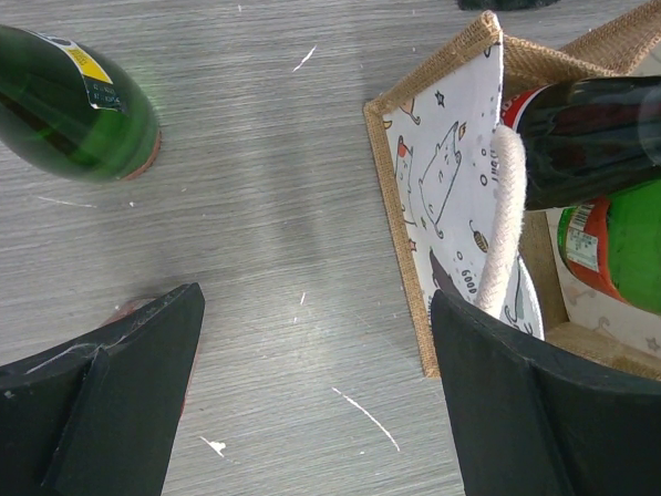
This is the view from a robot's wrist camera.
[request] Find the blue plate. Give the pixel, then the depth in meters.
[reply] The camera can't see the blue plate from here.
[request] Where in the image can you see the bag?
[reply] column 455, row 134
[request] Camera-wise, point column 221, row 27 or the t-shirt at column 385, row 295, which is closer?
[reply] The camera can't see the t-shirt from here.
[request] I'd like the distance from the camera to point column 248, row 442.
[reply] About 0.326 metres
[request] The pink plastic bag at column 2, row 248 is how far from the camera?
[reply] No pink plastic bag in view, so I can't say.
